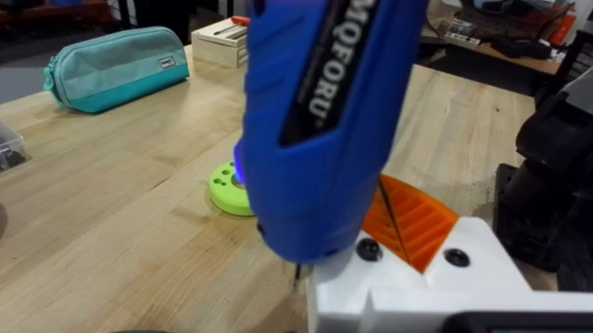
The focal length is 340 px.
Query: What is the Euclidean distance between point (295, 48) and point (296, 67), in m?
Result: ~0.005 m
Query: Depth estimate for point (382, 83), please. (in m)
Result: ~0.084 m
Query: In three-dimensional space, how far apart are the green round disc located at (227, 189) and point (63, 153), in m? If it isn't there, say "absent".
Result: ~0.231 m
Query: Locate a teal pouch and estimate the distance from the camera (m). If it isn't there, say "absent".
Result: (117, 64), 0.529 m
